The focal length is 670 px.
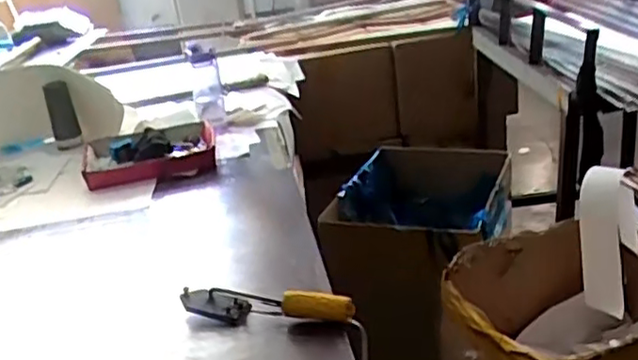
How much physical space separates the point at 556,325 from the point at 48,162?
1.375 metres

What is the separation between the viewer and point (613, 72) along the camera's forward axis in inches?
60.86

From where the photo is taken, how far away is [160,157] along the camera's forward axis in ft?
5.296

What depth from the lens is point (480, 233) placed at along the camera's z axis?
163.3 cm

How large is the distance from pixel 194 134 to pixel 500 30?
3.397 feet

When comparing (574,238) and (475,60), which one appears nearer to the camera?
(574,238)

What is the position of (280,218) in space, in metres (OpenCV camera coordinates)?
(-0.073, 0.073, 1.276)

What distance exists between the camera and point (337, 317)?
96.8 centimetres

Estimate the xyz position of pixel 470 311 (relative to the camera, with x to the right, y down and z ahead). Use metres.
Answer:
(0.316, 0.275, 1.397)

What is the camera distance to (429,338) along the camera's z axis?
1717 mm

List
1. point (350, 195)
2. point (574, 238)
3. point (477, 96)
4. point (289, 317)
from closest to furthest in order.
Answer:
1. point (289, 317)
2. point (574, 238)
3. point (350, 195)
4. point (477, 96)

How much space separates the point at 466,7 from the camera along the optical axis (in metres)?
2.463

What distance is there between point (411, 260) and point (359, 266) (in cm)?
13.1

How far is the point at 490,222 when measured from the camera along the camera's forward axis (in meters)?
1.642

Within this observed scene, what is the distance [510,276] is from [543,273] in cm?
8.6

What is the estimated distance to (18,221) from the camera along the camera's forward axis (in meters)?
1.431

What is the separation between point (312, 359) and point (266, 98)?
4.335ft

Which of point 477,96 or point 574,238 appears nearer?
point 574,238

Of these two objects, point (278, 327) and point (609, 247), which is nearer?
point (278, 327)

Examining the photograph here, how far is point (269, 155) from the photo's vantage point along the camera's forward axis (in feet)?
5.423

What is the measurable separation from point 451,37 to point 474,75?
22.7cm

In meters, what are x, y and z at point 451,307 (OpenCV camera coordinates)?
(0.292, 0.282, 1.474)

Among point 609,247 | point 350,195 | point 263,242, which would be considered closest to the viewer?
point 263,242
